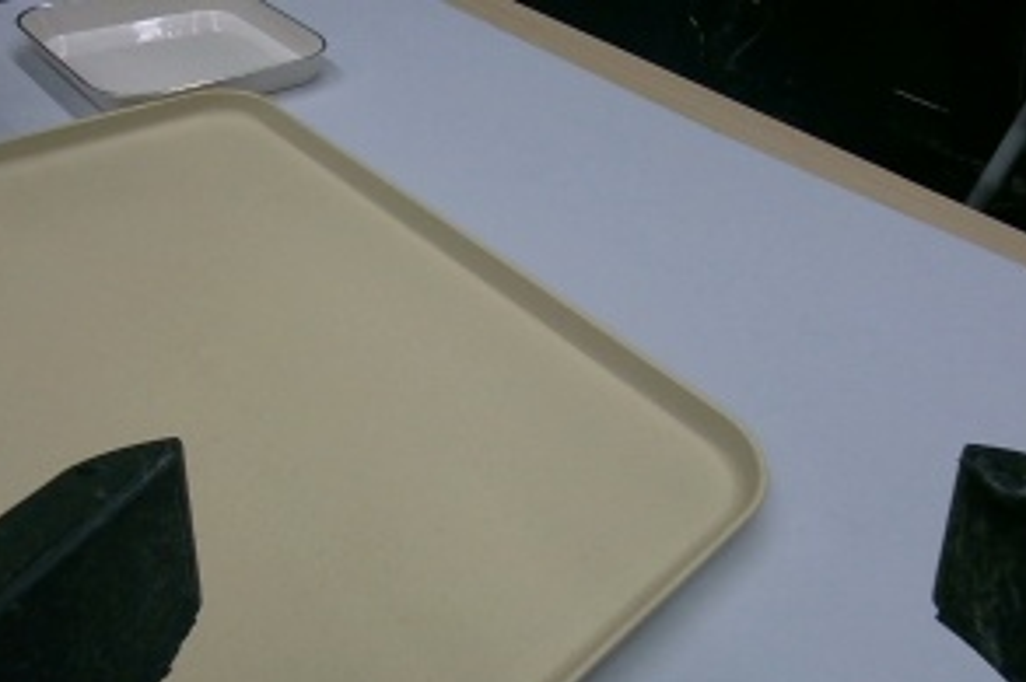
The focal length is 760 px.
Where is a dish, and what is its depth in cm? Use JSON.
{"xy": [169, 47], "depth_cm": 50.9}
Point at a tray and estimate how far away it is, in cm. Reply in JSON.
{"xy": [194, 386], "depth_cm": 28.7}
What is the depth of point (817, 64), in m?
1.638
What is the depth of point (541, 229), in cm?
38.7
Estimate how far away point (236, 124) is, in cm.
43.2
